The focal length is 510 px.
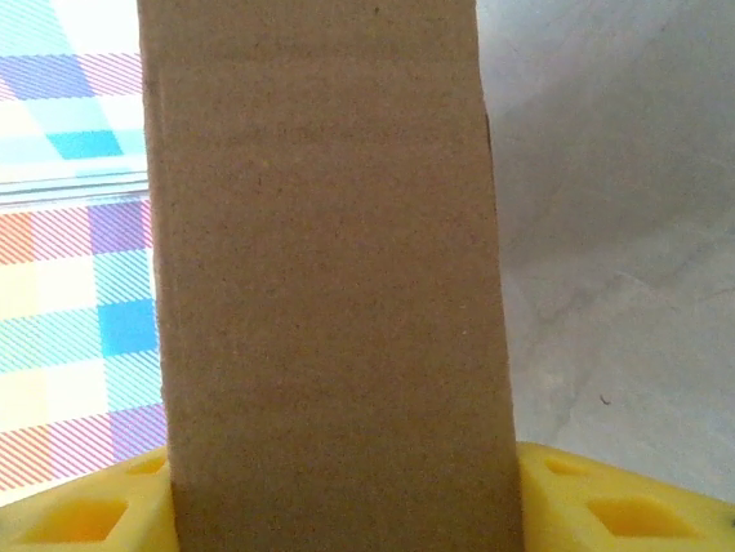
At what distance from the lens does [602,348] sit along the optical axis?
192 mm

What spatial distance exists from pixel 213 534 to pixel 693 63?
0.165 m

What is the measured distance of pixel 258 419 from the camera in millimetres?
75

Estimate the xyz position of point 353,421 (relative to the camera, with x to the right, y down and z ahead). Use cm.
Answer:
(-0.2, 2.2, 7.7)

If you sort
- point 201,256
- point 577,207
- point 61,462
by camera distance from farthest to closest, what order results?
point 61,462 → point 577,207 → point 201,256

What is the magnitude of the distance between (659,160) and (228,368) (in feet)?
0.481

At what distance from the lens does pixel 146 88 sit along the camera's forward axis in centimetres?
7.5

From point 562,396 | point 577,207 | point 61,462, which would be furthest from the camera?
point 61,462

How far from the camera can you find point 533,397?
0.240 meters

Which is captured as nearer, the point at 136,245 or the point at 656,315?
the point at 656,315

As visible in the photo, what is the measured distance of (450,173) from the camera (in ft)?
0.262

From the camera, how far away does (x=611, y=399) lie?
191 millimetres

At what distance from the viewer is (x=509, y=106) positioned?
0.746 ft

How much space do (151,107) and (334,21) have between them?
0.031 metres

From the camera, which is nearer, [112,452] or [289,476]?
[289,476]

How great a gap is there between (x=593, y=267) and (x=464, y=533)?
0.139 meters

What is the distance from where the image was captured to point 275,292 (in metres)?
0.076

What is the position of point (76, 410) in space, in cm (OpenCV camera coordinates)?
(-46.2, 21.4, 78.2)

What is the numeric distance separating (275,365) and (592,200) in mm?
153

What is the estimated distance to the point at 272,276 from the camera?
0.076m

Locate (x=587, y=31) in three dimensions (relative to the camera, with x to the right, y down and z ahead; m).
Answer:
(0.077, -0.085, 0.179)

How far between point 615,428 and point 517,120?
0.434 feet

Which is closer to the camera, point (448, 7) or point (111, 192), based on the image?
point (448, 7)
